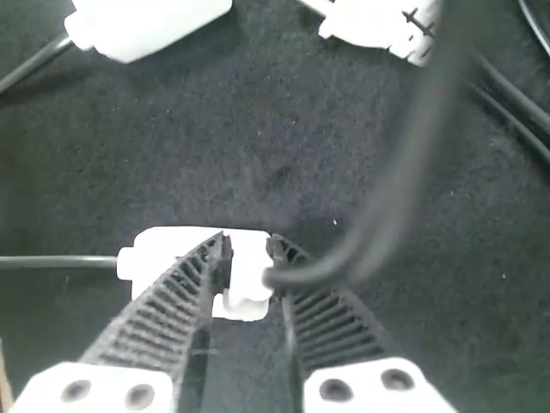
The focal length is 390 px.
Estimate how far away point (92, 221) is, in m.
0.150
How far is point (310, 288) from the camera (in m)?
0.107
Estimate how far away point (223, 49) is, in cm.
13.6
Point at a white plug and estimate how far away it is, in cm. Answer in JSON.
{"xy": [398, 26], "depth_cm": 12.8}
